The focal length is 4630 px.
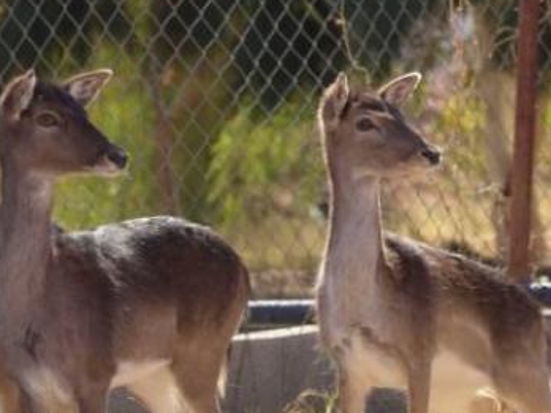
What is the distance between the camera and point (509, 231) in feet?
66.6

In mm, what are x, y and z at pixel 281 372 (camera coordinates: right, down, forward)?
(24, 716, 19933)

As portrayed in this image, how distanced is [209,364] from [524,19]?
3918mm

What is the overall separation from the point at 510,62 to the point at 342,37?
10.3 ft

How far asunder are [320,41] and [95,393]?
9218 millimetres

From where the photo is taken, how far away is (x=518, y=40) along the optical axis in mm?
19770

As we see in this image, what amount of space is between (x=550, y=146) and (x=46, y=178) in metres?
12.1

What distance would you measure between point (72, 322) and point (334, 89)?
78.6 inches

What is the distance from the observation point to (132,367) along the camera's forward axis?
1557 centimetres

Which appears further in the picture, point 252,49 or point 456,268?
point 252,49

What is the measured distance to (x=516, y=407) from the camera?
17605 mm

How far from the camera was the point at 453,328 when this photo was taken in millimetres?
17216

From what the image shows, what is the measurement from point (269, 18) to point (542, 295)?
7.08ft

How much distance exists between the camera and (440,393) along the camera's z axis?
17.7 m

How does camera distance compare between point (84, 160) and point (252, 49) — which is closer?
point (84, 160)

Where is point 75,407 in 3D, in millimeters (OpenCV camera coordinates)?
(-657, 659, 15168)

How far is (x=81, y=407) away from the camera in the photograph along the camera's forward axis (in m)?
15.0

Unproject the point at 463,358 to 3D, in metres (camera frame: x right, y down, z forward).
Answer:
(0.70, 0.57, 17.36)

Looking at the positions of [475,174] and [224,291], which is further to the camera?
[475,174]

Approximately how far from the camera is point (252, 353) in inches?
777

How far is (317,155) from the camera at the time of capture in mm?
25315
